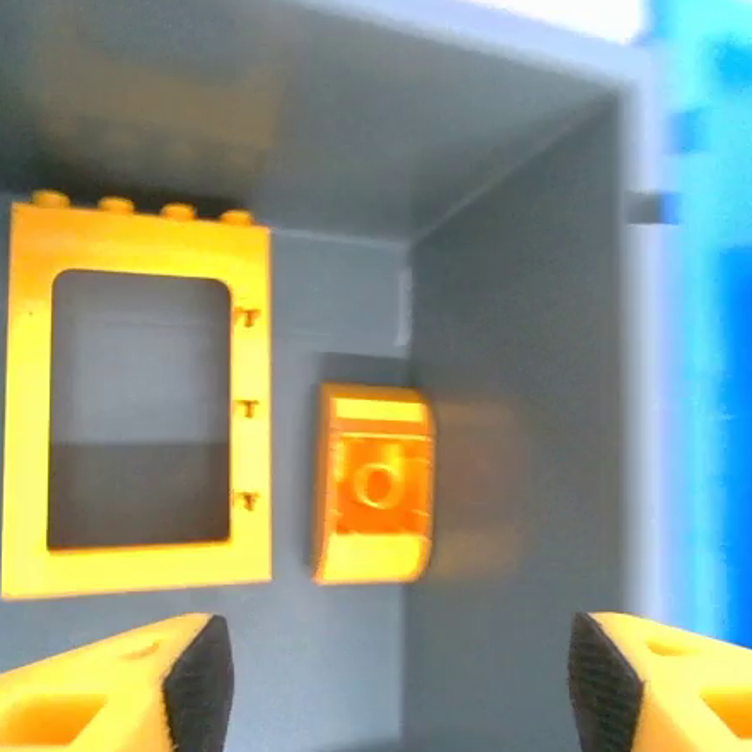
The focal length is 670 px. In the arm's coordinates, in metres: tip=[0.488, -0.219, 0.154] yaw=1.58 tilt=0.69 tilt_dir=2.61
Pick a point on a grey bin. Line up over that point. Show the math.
Grey bin: at (525, 409)
Where the gripper would land: (262, 567)
Error right in the image ≈ 0.054 m
Error up in the image ≈ 0.040 m
Image right, in the arm's axes = (cos(yaw), sin(yaw)) = (cos(1.58), sin(1.58)) = (-0.009, 1.000)
Image up, in the arm's axes = (-sin(yaw), cos(yaw)) = (-1.000, -0.009)
Move = error right × image right + error up × image up = 0.054 × (-0.009, 1.000) + 0.040 × (-1.000, -0.009) = (-0.040, 0.054) m
New position = tip + move = (0.488, -0.219) + (-0.040, 0.054) = (0.448, -0.165) m
Distance to move = √((-0.040)² + 0.054²) = 0.067 m
Lined up to begin with (within 0.02 m)? 0.067 ≥ 0.02, so no
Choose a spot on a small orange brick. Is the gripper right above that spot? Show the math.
Small orange brick: at (371, 484)
Where the gripper would land: (262, 567)
Error right in the image ≈ 0.034 m
Error up in the image ≈ 0.021 m
Image right, in the arm's axes = (cos(yaw), sin(yaw)) = (cos(1.58), sin(1.58)) = (-0.009, 1.000)
Image up, in the arm's axes = (-sin(yaw), cos(yaw)) = (-1.000, -0.009)
Move = error right × image right + error up × image up = 0.034 × (-0.009, 1.000) + 0.021 × (-1.000, -0.009) = (-0.021, 0.034) m
New position = tip + move = (0.488, -0.219) + (-0.021, 0.034) = (0.467, -0.185) m
Distance to move = √((-0.021)² + 0.034²) = 0.040 m
Lined up (within 0.02 m)? 0.040 ≥ 0.02, so no
